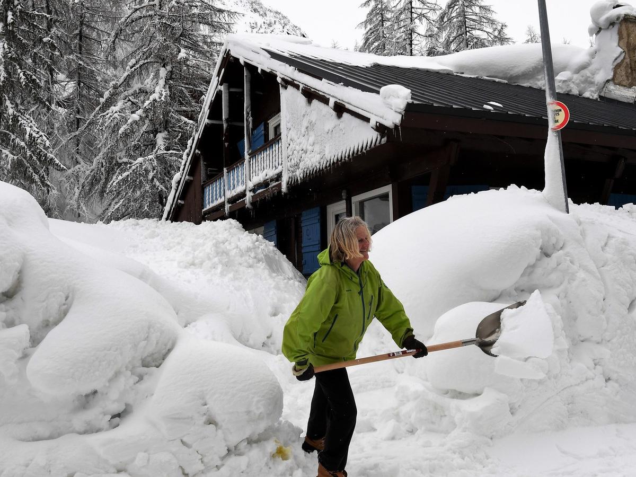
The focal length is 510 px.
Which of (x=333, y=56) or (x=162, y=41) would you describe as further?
(x=162, y=41)

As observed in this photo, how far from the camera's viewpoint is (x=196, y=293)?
611 cm

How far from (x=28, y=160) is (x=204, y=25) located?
8.37 meters

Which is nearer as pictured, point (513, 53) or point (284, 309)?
point (284, 309)

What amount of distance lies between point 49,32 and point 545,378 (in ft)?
70.2

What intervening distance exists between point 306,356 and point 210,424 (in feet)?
2.28

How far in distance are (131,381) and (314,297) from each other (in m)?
1.21

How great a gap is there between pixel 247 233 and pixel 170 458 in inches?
282

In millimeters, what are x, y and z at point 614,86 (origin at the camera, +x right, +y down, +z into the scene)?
(7279, -3749, 12079)

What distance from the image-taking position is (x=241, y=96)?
14394 mm

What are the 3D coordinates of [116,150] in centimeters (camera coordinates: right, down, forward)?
(-751, -328, 1980)

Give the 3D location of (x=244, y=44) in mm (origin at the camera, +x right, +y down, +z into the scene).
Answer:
(-1639, -4350, 11618)

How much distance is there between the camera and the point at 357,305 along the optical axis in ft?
9.97

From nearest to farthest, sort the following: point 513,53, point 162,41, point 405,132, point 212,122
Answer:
point 405,132 → point 513,53 → point 212,122 → point 162,41

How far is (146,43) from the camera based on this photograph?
789 inches

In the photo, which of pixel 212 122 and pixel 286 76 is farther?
pixel 212 122

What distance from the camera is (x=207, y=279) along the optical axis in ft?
23.5

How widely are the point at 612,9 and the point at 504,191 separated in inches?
375

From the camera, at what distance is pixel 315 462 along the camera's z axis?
126 inches

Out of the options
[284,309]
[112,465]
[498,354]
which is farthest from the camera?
[284,309]

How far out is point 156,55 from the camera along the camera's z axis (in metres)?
19.5

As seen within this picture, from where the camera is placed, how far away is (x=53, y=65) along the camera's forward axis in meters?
19.9

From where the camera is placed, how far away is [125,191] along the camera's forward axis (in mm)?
18737
